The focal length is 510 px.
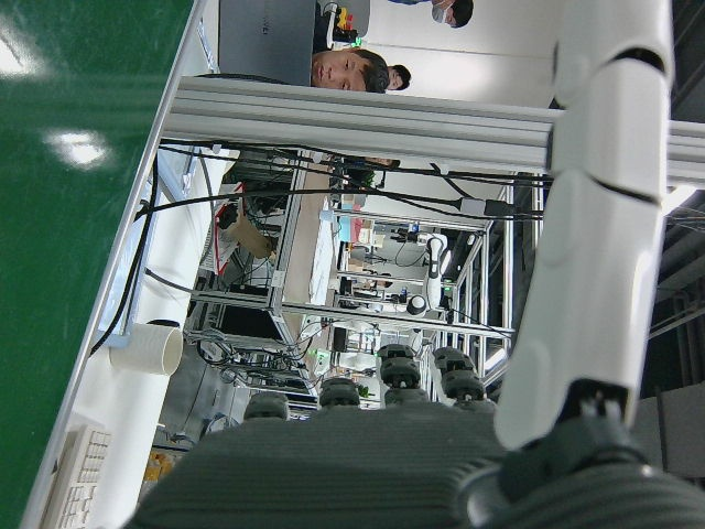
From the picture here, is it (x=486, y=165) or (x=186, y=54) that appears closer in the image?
(x=186, y=54)

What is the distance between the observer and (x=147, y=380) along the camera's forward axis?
101.0 cm

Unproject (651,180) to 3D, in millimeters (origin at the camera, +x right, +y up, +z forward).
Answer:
(59, 17, 101)

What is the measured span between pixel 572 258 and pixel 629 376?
0.073 ft

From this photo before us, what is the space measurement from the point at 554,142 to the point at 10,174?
0.22 metres

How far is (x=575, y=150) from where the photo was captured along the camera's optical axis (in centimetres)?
10.0

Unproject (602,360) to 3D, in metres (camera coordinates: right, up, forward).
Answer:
(0.041, -0.015, 0.084)

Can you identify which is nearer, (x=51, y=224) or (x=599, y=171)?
(x=599, y=171)

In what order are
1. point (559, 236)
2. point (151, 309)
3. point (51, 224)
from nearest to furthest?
point (559, 236)
point (51, 224)
point (151, 309)

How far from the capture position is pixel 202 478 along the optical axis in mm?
91

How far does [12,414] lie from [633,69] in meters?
0.27

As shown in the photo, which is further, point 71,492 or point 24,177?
point 71,492

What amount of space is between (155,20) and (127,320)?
620 millimetres

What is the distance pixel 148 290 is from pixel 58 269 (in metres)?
0.76

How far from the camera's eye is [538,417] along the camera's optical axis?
82mm

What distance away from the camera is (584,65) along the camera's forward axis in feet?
0.37

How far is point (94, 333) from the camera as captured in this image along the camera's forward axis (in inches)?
11.72

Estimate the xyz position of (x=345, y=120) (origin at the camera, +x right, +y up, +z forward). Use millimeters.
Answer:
(-9, 148, 512)

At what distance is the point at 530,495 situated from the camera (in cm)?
7.6

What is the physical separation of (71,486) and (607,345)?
33.67 inches

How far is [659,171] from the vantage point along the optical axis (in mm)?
102

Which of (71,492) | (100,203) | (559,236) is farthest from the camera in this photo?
(71,492)

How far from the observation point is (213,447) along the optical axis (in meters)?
0.10
